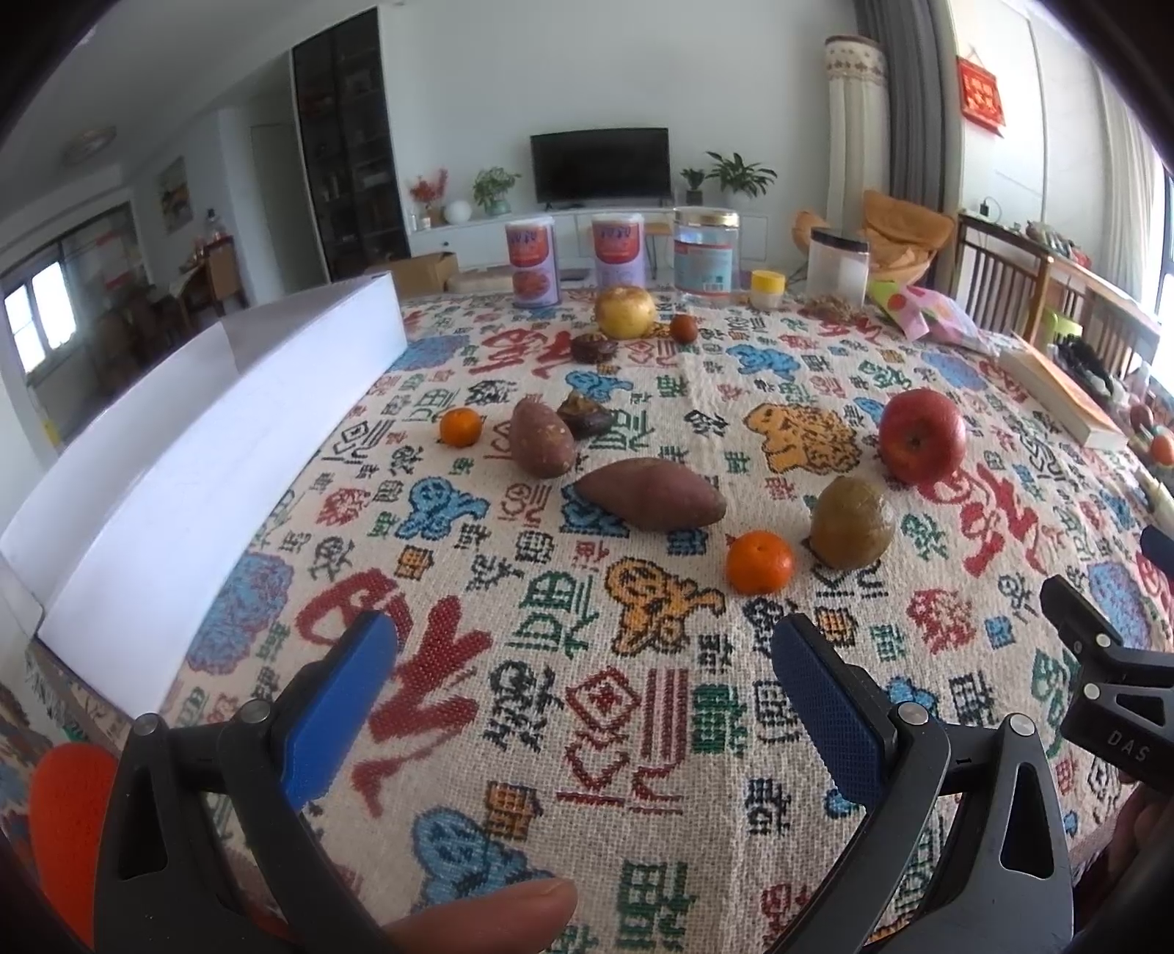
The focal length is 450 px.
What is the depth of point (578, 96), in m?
2.066
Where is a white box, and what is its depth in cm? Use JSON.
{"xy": [218, 419], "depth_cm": 22.8}
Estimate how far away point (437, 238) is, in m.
2.652
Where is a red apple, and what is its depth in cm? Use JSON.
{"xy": [923, 428], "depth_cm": 22.6}
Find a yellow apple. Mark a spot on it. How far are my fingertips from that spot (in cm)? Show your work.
Where the fingertips would meet: at (580, 603), depth ≈ 13.1 cm
Yellow apple: at (625, 310), depth ≈ 43.3 cm
Ahead = object depth − fingertip depth = 43.3 − 13.1 = 30.2 cm
Right of the fingertips ≈ 4.5 cm
Down from the fingertips ≈ -21.2 cm
Straight-line distance = √(ahead² + right² + down²) = √(30.2² + 4.5² + (-21.2)²) = 37.2 cm
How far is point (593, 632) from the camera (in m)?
0.206
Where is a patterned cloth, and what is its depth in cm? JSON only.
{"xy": [585, 713], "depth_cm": 17.4}
